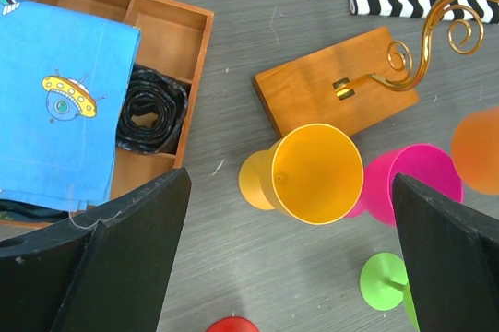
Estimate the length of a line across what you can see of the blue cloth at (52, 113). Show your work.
Actual size ≈ 17.9 cm
Edges: (36, 204), (72, 11)
Size in pixels = sqrt((72 - 36)^2 + (204 - 11)^2) = 196 px
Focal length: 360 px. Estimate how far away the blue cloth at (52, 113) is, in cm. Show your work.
Distance from the camera = focal length * actual size / size in pixels = 360 * 17.9 / 196 = 32.9 cm
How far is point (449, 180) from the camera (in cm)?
35.0
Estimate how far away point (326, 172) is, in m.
0.363
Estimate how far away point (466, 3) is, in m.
0.585
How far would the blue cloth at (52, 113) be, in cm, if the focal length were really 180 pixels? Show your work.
Distance from the camera = focal length * actual size / size in pixels = 180 * 17.9 / 196 = 16.4 cm
